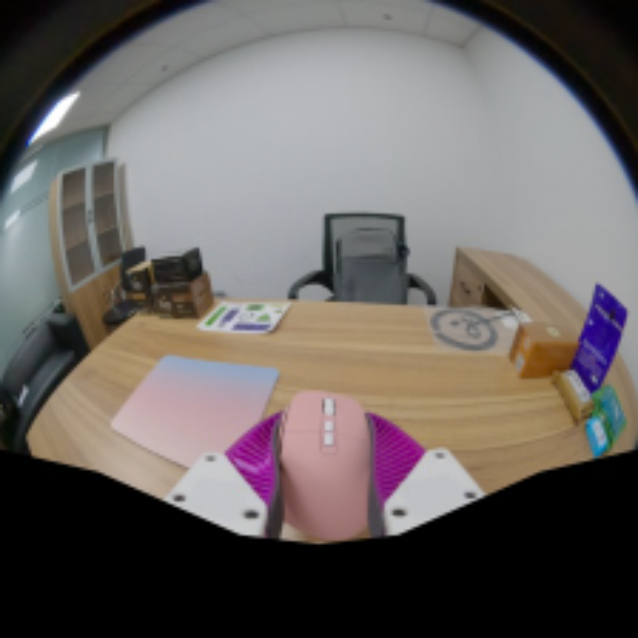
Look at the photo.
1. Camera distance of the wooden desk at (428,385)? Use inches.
The depth is 13.4 inches.
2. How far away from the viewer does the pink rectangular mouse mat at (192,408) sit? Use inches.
It's roughly 12.7 inches from the lens.
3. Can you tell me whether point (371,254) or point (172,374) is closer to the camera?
Point (172,374) is closer to the camera.
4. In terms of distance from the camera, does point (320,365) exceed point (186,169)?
No.
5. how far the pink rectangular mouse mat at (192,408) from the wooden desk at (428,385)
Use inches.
14.1 inches or so.
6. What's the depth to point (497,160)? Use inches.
It's about 41.9 inches away.
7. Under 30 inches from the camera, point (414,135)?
No.
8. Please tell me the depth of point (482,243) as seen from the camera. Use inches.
It's about 54.6 inches away.
